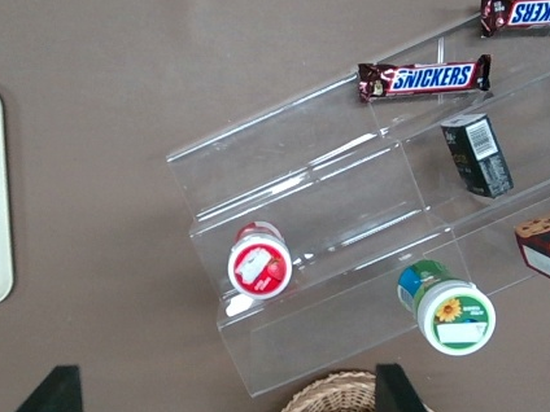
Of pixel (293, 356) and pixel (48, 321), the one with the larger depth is pixel (48, 321).
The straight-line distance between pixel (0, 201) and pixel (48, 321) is 15 cm.
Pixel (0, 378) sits 62 cm from the camera.
